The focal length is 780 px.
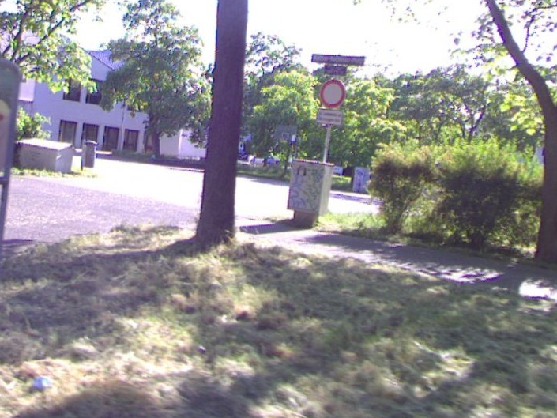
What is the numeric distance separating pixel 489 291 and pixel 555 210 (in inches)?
203

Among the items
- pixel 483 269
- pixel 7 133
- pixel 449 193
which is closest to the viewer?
pixel 7 133

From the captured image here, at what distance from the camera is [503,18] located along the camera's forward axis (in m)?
14.9

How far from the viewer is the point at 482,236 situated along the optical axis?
51.8ft

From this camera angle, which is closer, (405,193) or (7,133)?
(7,133)

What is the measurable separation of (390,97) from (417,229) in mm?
51834

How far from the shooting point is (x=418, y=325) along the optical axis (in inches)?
278

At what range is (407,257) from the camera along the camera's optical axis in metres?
13.5

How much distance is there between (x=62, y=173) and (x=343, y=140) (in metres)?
36.7

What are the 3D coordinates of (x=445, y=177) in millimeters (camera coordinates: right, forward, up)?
(3209, 16039, 620)

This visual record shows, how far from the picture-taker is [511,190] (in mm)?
15533

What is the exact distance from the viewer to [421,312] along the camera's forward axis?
7559 mm

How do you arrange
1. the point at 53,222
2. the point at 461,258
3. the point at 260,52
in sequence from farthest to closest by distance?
the point at 260,52 → the point at 461,258 → the point at 53,222

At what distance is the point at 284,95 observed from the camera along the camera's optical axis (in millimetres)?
61449

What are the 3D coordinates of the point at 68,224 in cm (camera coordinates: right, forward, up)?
(-331, 1196, -24)

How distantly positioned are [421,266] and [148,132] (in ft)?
161

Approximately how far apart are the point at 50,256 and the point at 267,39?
6696 cm

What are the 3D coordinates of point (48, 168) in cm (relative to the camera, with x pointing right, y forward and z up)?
(-629, 2067, 105)

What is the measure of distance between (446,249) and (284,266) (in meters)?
6.65

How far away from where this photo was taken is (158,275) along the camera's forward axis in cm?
736

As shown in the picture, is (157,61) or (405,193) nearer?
(405,193)

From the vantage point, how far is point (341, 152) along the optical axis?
5554cm

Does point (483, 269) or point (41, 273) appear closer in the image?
point (41, 273)
